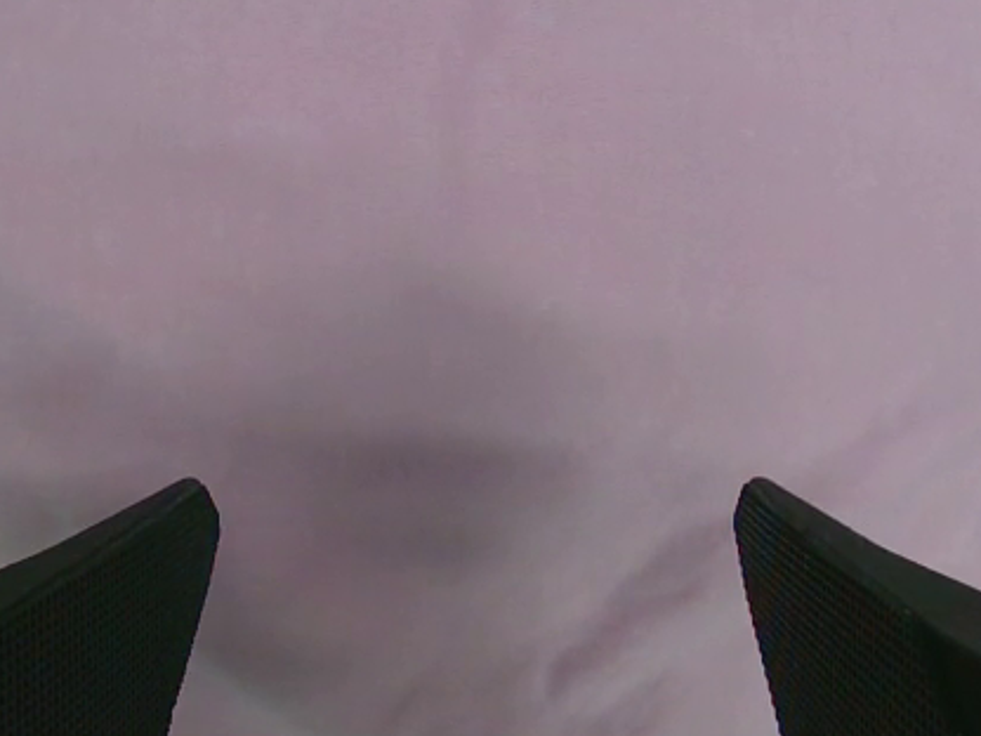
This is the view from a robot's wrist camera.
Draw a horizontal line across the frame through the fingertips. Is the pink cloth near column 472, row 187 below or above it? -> above
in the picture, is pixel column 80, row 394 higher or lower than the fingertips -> higher
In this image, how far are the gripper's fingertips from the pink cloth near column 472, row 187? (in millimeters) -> 69 millimeters
